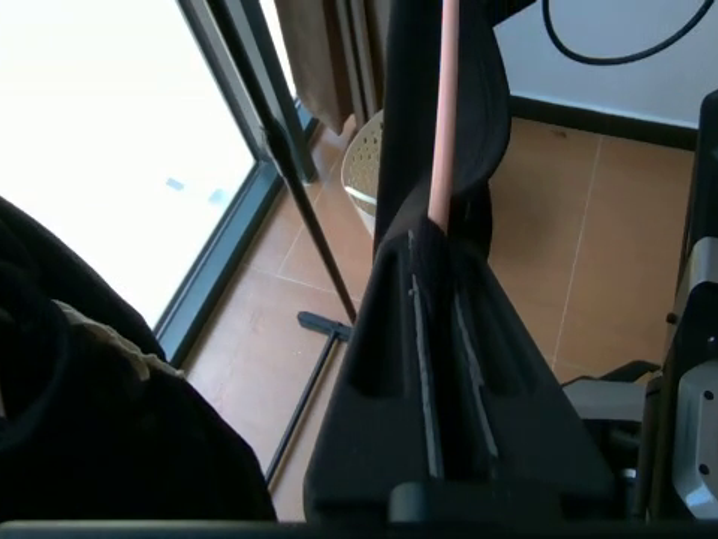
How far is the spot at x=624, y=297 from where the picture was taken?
Approx. 125.8 cm.
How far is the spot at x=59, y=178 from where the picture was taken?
Approx. 103.4 cm.
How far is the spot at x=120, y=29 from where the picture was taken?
Approx. 102.2 cm.
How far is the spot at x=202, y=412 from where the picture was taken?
Approx. 54.5 cm.
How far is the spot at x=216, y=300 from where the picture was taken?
Approx. 145.7 cm.
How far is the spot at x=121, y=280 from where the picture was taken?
Approx. 127.7 cm.
